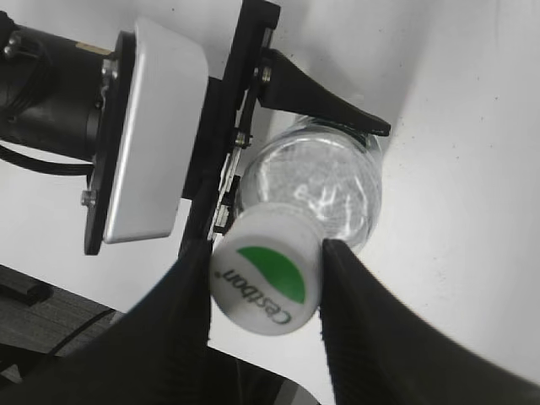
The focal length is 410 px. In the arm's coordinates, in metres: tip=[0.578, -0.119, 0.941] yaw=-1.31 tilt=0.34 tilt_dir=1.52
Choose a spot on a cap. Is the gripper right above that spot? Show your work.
Cap: at (266, 283)
Going straight down, the gripper lands at: (268, 273)
Offset right in the picture ~ 0.003 m
Offset up in the picture ~ 0.005 m (measured in the arm's xy plane; from this camera angle, the point appears below the landing spot)
Picture right, in the arm's axes = (cos(yaw), sin(yaw)) = (cos(-1.31), sin(-1.31)) = (0.258, -0.966)
Picture up, in the arm's axes = (-sin(yaw), cos(yaw)) = (0.966, 0.258)
Move = offset right * picture right + offset up * picture up = 0.003 * (0.258, -0.966) + 0.005 * (0.966, 0.258) = (0.006, -0.002) m
New position = tip + move = (0.578, -0.119) + (0.006, -0.002) = (0.584, -0.121) m
Distance to move = sqrt(0.006**2 + (-0.002)**2) = 0.006 m
Lined up (within 0.02 m)? 0.006 < 0.02, so yes
